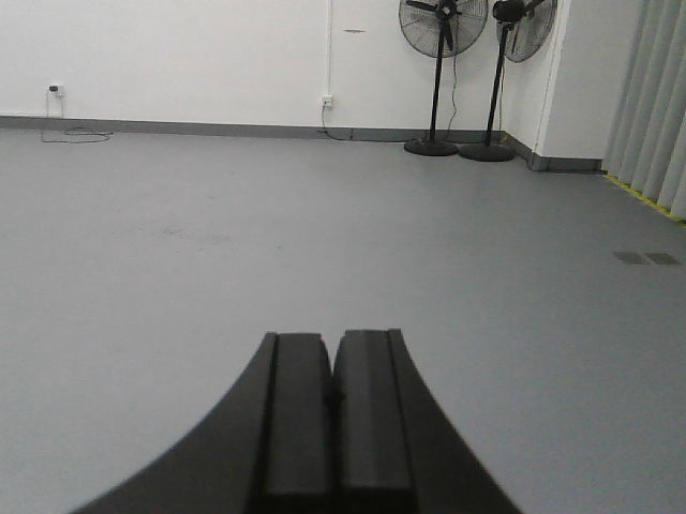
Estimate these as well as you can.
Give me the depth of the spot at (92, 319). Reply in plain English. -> The camera is 1.71 meters from the spot at (92, 319).
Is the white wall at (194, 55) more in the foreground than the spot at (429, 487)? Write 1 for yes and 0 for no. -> 0
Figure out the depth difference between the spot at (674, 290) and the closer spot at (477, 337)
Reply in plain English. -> About 0.31 meters further away.
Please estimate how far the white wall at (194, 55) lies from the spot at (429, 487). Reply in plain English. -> That's roughly 4.11 meters.
